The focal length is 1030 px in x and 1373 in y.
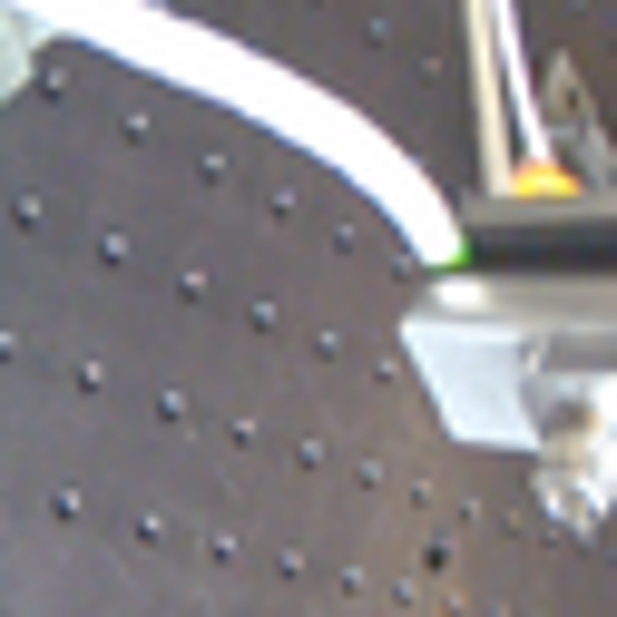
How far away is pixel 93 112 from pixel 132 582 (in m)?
0.090

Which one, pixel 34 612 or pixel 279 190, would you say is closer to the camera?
pixel 34 612

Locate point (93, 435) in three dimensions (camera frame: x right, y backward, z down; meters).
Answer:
(-0.053, -0.250, 0.024)

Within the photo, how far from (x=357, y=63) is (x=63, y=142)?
100 mm

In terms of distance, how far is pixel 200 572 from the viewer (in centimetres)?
27.3

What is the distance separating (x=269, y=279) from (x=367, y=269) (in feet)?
0.123

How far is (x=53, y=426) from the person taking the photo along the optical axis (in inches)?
9.58

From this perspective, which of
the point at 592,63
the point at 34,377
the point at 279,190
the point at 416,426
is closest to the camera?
the point at 34,377

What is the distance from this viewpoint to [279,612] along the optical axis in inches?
11.44

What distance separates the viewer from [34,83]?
23.8cm

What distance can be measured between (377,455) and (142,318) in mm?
90

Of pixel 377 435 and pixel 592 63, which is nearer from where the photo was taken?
pixel 377 435

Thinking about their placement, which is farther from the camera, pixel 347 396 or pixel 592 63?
pixel 592 63

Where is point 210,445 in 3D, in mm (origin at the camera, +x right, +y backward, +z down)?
(-26, -274, 28)

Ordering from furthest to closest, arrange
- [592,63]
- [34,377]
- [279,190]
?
1. [592,63]
2. [279,190]
3. [34,377]

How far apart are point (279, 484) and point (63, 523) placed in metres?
0.068

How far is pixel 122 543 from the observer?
25.7 cm

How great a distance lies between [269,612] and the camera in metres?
0.288

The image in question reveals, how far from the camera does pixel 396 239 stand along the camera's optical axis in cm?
31.8

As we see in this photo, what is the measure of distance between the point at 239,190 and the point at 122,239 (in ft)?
0.125

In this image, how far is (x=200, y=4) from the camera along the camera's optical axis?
269mm

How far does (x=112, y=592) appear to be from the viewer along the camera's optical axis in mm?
255

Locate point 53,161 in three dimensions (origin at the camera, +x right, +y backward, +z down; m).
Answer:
(-0.061, -0.242, -0.027)
